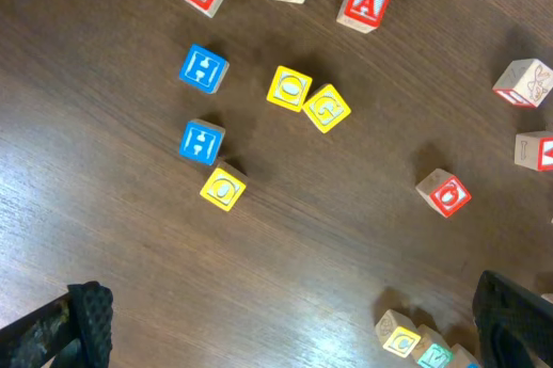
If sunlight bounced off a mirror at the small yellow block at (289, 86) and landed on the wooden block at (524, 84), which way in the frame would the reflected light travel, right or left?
right
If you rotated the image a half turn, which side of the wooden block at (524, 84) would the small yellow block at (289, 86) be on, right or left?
right
